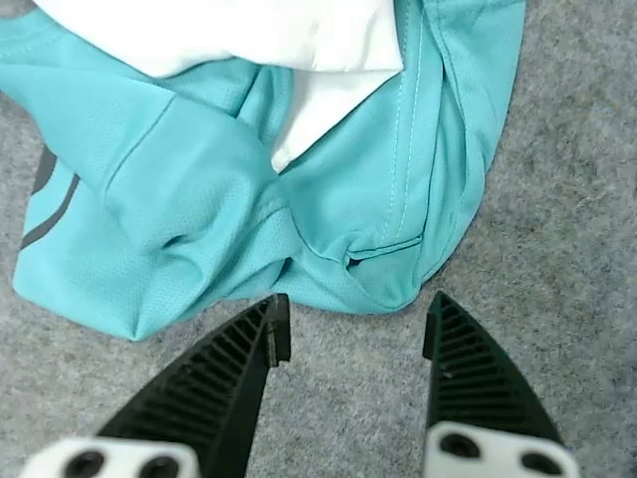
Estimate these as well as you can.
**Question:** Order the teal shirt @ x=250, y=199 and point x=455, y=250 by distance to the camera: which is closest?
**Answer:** The teal shirt @ x=250, y=199.

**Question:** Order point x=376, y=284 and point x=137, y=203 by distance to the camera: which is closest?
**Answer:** Point x=137, y=203.

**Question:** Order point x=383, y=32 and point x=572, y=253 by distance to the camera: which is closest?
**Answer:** Point x=383, y=32.

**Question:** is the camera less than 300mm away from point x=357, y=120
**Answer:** Yes.

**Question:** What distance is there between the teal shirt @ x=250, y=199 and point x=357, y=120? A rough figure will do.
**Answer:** 58mm.

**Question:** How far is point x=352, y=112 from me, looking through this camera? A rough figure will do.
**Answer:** 176mm.

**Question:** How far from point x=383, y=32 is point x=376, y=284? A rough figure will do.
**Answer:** 95mm.

